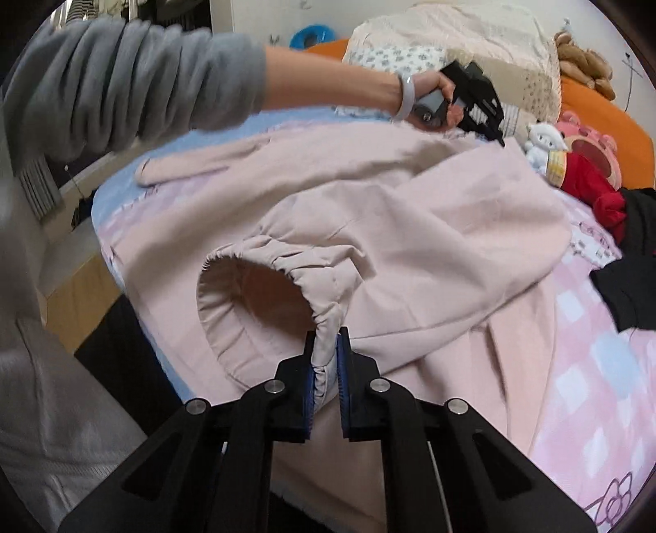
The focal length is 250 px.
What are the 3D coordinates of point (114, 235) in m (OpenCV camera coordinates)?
(-0.474, -0.086, 0.404)

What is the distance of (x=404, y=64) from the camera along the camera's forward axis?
66.4 cm

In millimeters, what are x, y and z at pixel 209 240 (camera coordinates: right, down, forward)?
(-148, -41, 288)

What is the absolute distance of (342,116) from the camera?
86.9 cm

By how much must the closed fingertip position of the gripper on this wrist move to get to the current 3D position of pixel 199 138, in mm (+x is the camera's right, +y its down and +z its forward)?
(-543, -608, 725)

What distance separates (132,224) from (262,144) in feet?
1.138

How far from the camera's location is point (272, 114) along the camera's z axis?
1025mm

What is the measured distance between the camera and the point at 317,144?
0.465 metres

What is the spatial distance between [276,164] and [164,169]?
0.948 feet

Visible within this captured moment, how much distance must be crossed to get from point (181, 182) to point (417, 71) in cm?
86.5

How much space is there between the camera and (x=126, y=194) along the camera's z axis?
22.29 inches

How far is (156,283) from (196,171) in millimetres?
345

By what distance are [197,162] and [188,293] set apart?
1.301ft

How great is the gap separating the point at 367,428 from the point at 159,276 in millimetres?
294

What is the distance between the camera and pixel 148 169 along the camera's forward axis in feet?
1.483

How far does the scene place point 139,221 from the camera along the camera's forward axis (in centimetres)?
42.4

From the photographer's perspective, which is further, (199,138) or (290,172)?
(199,138)

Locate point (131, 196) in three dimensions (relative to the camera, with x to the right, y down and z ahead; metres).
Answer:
(-0.577, -0.229, 0.547)

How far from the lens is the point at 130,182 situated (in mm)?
638

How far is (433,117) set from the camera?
23.6 centimetres

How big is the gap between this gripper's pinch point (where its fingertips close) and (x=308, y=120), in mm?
988
